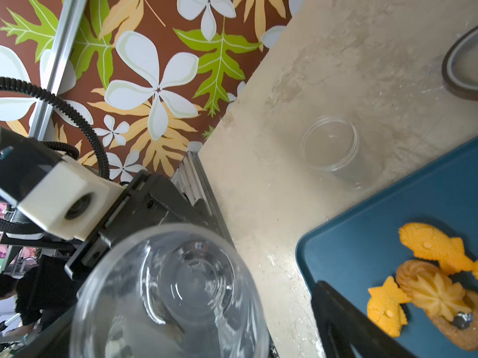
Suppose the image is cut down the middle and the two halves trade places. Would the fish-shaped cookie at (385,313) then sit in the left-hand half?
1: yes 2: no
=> 1
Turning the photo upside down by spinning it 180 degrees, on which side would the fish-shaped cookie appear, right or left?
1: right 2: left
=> 2
